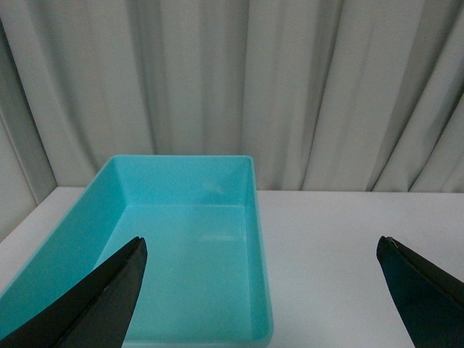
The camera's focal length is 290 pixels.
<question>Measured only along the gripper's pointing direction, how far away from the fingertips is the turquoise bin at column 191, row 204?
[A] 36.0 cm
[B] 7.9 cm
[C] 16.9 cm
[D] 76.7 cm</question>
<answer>A</answer>
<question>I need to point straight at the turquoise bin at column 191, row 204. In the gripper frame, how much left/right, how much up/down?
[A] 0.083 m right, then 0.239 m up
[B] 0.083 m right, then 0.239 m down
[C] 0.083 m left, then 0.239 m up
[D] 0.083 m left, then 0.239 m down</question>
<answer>D</answer>
